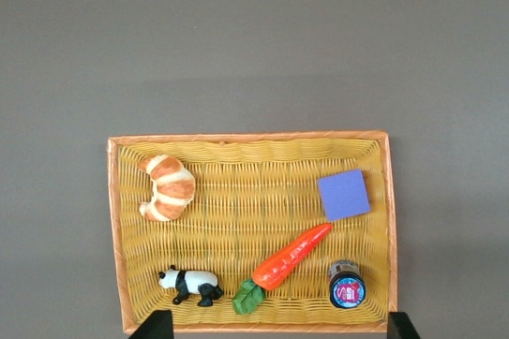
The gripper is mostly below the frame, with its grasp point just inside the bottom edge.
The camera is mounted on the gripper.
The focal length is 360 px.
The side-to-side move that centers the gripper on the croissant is 7 in to the left.
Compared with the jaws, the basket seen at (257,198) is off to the left.
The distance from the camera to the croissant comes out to 20 in.
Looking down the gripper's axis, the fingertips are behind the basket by 16 in.
